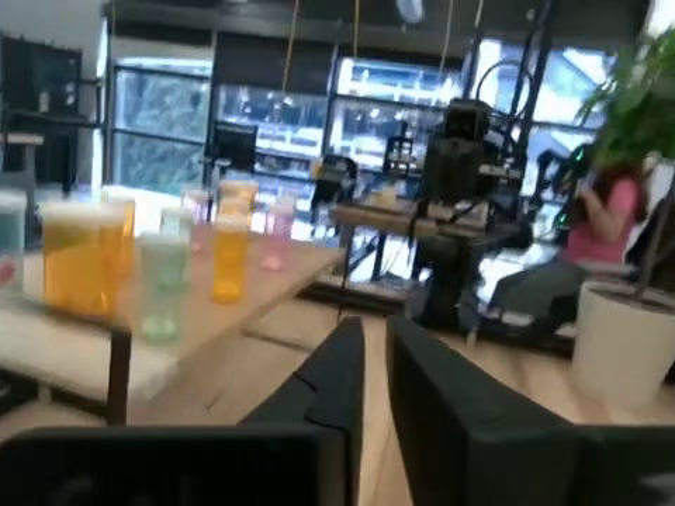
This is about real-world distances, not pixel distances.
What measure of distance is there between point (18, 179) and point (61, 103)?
0.989 meters

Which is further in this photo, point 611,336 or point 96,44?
point 96,44

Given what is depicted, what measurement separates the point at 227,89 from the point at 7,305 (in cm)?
446.0

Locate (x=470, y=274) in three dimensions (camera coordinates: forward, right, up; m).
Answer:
(0.730, 0.212, -0.035)

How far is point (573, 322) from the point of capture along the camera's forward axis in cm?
72.2

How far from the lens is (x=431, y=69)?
4.052 metres

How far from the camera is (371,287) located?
3.032 ft

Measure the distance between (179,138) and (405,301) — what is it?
419.5 cm

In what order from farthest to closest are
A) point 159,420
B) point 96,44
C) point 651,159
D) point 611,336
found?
1. point 96,44
2. point 611,336
3. point 651,159
4. point 159,420

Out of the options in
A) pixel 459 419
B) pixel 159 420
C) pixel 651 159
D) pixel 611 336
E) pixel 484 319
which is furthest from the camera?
pixel 484 319

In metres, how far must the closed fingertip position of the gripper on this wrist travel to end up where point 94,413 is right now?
0.153

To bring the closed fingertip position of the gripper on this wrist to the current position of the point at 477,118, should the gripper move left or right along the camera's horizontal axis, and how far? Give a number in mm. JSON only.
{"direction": "right", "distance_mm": 176}

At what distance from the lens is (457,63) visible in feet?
13.414

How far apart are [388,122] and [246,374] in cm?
393.6

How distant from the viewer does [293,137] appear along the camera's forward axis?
14.270 feet

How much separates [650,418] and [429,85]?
12.852 ft

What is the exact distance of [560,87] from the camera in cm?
351.8

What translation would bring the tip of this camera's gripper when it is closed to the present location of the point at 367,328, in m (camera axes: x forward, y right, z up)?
(0.616, 0.040, -0.100)

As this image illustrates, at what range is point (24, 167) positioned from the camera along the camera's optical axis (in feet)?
11.451

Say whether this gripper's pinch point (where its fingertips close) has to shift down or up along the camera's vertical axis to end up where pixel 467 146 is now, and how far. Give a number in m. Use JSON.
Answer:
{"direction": "up", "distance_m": 0.155}

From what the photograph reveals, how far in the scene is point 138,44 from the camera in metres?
4.344

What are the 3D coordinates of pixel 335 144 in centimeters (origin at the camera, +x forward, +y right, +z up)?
(429.7, -2.0, 102.4)

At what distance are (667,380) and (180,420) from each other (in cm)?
70.4

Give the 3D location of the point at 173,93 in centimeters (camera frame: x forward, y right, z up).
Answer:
(439.1, -159.0, 154.9)

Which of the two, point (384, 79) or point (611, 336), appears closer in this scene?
point (611, 336)

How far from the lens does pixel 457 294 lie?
0.739m

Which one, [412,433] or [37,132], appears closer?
[412,433]
